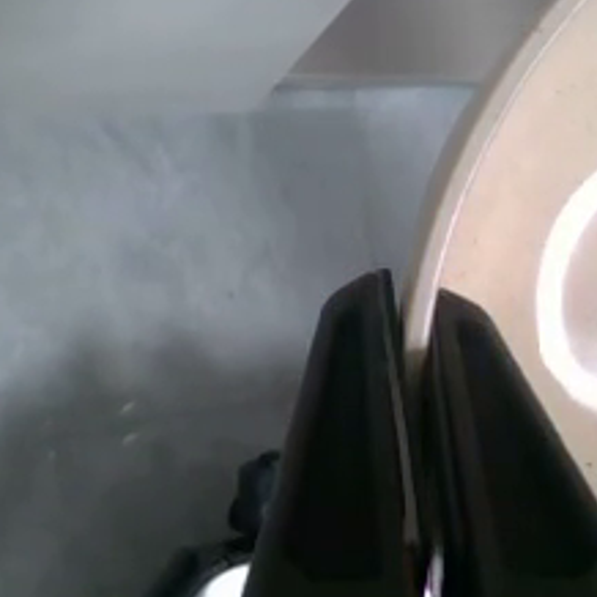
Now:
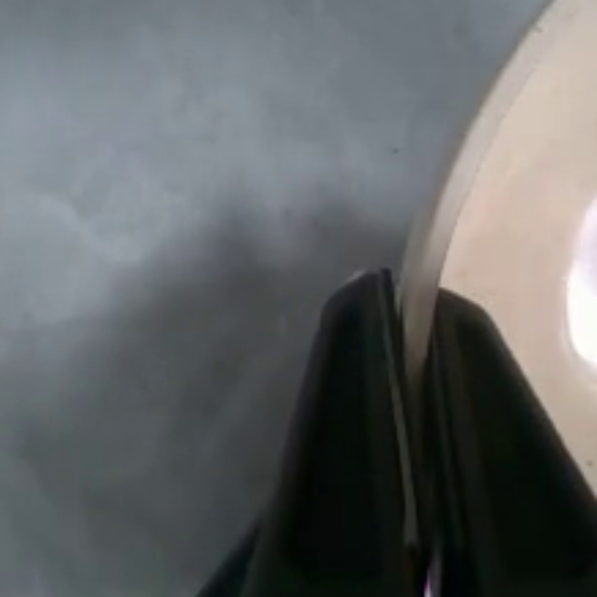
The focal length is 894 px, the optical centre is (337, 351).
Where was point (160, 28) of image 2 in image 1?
[24, 179]
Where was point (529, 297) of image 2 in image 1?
hidden
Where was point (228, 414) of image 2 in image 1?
[74, 533]
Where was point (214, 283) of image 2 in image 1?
[66, 408]
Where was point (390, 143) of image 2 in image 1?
[227, 287]
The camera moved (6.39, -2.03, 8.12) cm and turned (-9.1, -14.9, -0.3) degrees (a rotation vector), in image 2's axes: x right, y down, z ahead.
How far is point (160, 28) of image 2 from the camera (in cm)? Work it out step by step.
Match in image 1: (24, 179)
Lens distortion: small
With the camera's turn undone = (24, 179) rotated by (9.1, 14.9, 0.3) degrees = (262, 38)
Parallax in x = 262 - 160 = 102 px
Pixels from centre = 262 - 337 = -75 px
Depth = (focal length · move right - pixels from centre · move ahead) / parallax = (894 · 6.39 - (-75) · 8.12) / 102 = (5712.66 - (-609)) / 102 = 6321.66 / 102 = 62.0 cm
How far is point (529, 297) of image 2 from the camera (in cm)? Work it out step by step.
Match in image 1: hidden, so can't triangulate
Estimated depth ≈ 15.9 cm
